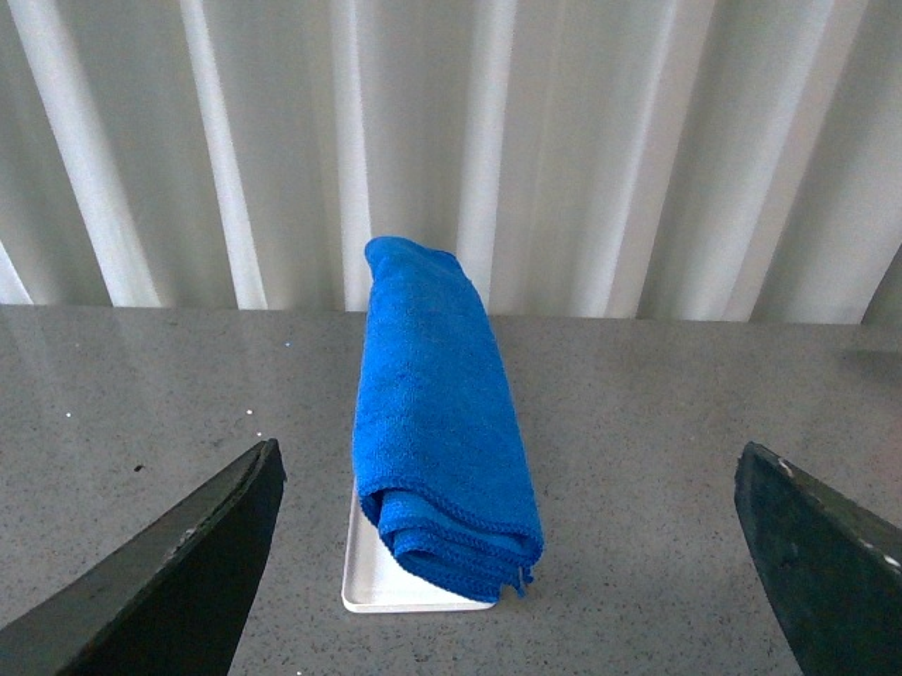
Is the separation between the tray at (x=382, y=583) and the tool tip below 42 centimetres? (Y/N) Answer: Y
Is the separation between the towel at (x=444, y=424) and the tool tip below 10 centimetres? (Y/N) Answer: N
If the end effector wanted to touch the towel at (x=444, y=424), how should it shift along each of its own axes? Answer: 1.2 centimetres to the left, 13.0 centimetres down and 17.9 centimetres forward
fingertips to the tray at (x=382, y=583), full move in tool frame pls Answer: 5.6 centimetres to the left, 26.9 centimetres down and 17.8 centimetres forward
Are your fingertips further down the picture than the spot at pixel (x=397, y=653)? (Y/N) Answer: N
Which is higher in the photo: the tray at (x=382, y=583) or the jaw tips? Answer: the jaw tips
